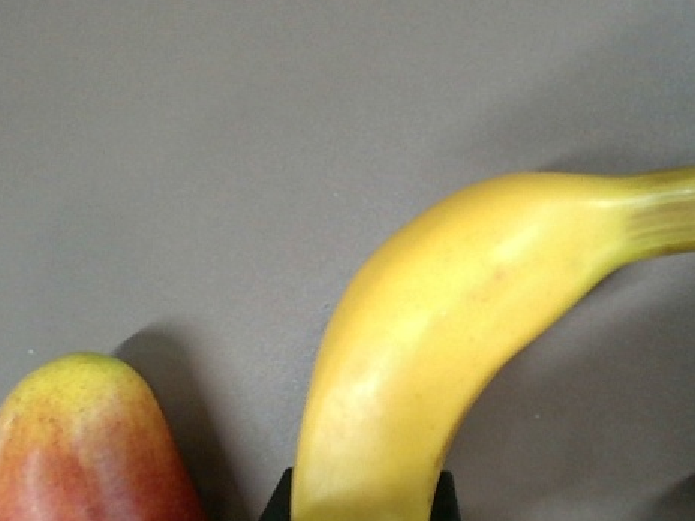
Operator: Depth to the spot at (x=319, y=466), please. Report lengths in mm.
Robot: Approximately 119 millimeters.
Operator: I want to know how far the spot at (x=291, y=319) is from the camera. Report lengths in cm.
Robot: Approximately 18.9 centimeters.
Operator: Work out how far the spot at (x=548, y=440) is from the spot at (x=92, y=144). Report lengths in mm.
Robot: Approximately 183 millimeters.
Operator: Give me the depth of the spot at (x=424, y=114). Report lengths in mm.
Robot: Approximately 171 millimeters.
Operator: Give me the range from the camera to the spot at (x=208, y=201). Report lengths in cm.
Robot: Approximately 19.9 centimeters.
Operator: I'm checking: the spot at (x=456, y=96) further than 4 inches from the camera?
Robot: Yes.
